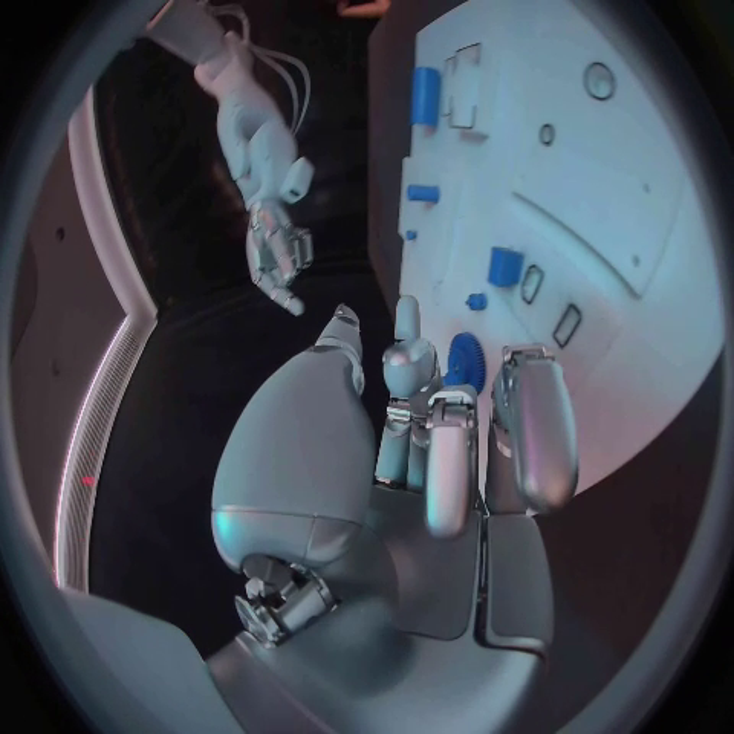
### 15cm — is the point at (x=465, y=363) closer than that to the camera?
no

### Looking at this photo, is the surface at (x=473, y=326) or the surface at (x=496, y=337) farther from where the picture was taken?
the surface at (x=473, y=326)

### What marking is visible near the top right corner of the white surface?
A dark circular outline

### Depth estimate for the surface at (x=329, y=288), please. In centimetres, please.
95.1cm

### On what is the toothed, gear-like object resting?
The white board

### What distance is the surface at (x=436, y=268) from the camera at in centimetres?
25.3cm

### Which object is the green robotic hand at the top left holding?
The hand is silver-grey, not green, and appears empty.

